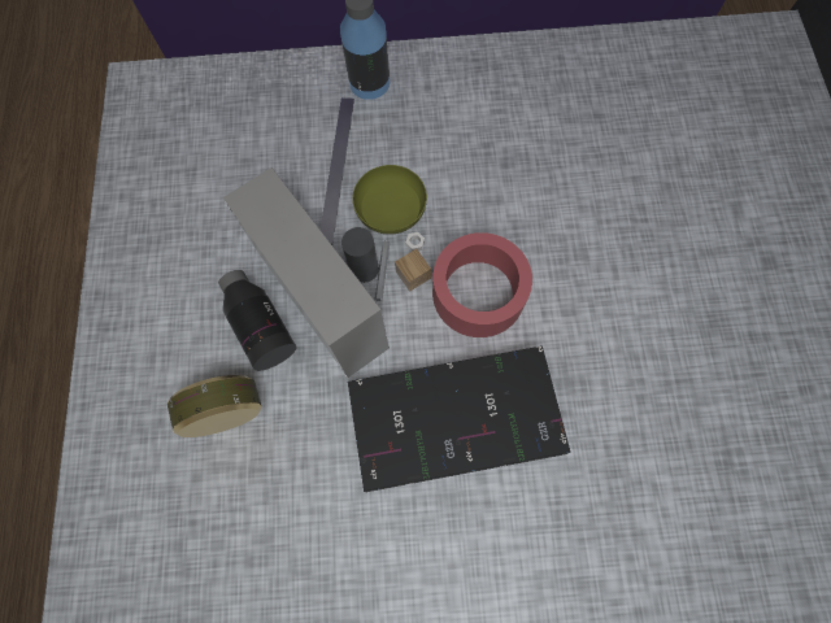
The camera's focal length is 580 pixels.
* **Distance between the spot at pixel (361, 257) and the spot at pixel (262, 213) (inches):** 4.3 inches
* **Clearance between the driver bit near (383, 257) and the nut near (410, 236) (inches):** 0.7 inches
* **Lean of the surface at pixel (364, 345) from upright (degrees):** 0°
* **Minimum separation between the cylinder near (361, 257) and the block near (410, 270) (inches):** 0.8 inches
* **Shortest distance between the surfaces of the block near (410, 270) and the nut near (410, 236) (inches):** 0.4 inches
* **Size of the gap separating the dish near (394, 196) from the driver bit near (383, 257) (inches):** 0.3 inches
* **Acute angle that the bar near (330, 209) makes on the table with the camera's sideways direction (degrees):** 85°
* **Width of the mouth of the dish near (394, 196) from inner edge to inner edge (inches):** 3.3 inches
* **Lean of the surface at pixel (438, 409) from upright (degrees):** 90°
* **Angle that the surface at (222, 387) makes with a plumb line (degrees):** 60°
